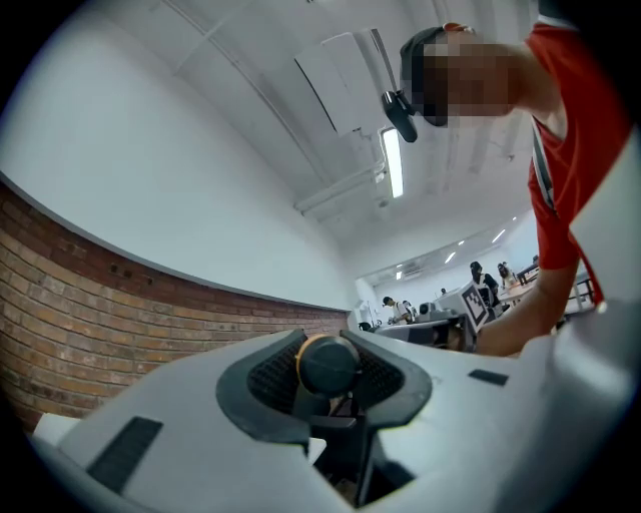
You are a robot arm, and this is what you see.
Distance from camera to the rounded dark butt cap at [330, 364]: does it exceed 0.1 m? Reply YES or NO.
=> NO
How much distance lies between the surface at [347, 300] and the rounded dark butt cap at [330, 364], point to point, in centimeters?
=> That's roughly 308.2 cm.
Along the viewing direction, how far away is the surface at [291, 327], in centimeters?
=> I'd say 142.3 cm.
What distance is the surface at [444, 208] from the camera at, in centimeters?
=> I'd say 295.3 cm.
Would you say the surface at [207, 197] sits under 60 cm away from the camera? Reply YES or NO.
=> NO
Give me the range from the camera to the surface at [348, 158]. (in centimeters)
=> The surface at [348, 158] sits about 213.3 cm away.
